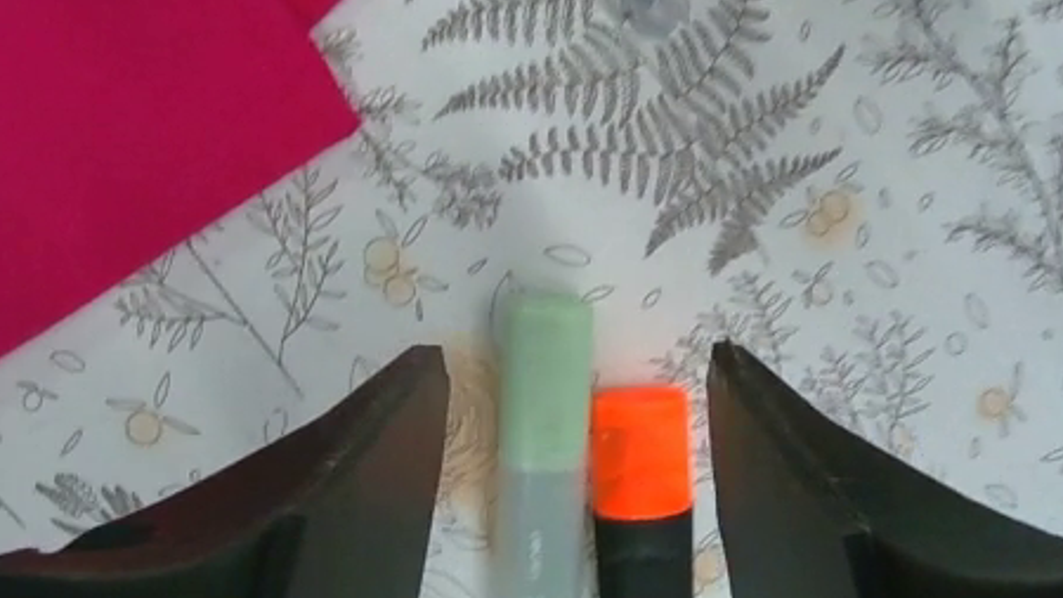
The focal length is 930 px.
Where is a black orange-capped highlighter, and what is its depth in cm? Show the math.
Position in the image: (638, 431)
Edges: (598, 571), (690, 567)
Size in pixels = √((690 − 598)² + (571 − 567)²) = 92 px
Real size ≈ 2.5 cm
Distance from the camera = focal length × real size / size in pixels = 930 × 2.5 / 92 = 25.3 cm
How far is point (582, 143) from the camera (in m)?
0.249
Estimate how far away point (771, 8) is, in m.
0.251
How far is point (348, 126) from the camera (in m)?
0.230
